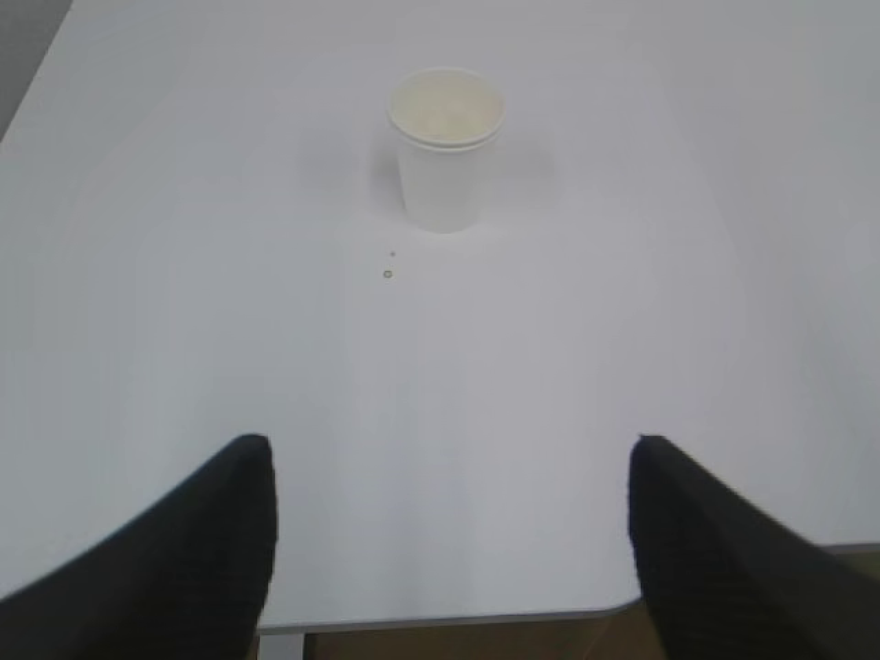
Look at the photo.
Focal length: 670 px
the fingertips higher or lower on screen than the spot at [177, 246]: Lower.
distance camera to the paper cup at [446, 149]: 0.42 m.
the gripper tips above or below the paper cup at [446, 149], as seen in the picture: Below.
